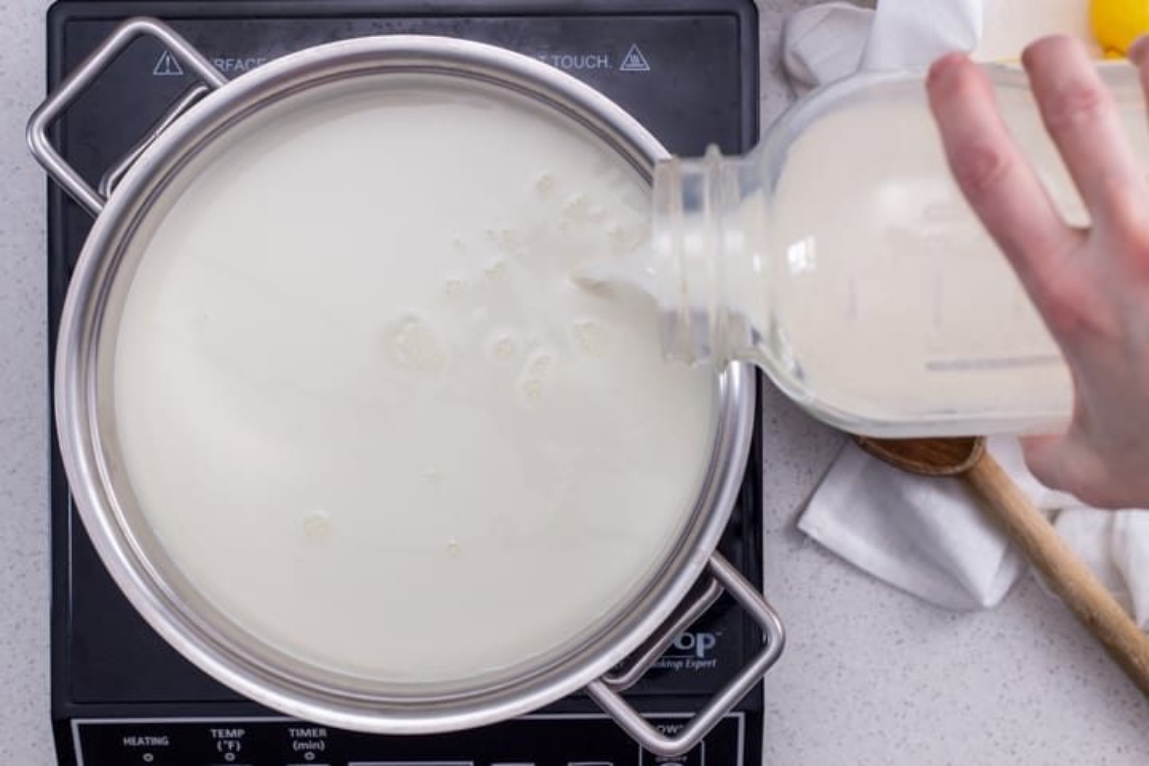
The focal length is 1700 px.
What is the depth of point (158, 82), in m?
0.750
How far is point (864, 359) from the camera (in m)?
0.642
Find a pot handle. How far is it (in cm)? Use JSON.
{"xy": [717, 699], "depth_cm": 69.1}
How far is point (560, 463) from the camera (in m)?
0.703
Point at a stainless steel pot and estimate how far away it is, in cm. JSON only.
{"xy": [131, 530], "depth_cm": 71.0}
